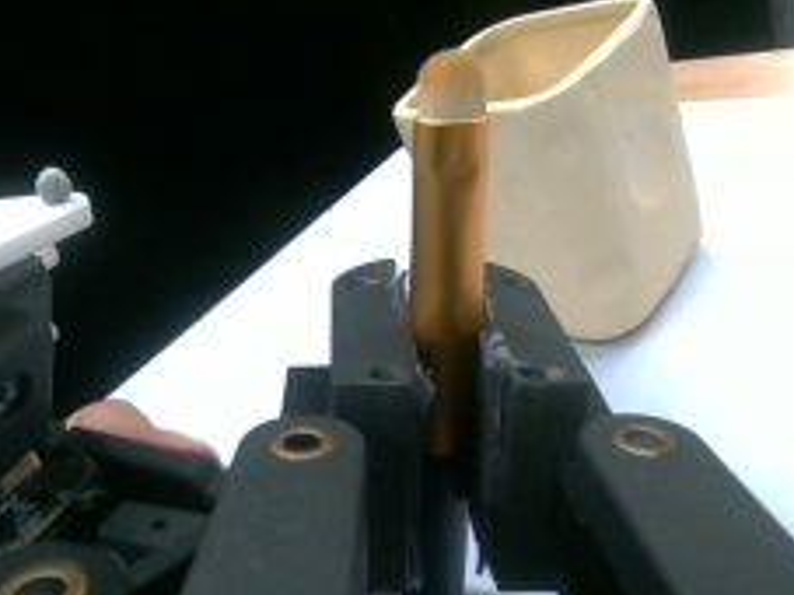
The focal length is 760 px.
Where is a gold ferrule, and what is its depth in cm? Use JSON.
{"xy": [449, 145], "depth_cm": 8.6}
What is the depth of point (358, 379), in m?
0.081
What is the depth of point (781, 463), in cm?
23.4
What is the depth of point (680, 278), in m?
0.322
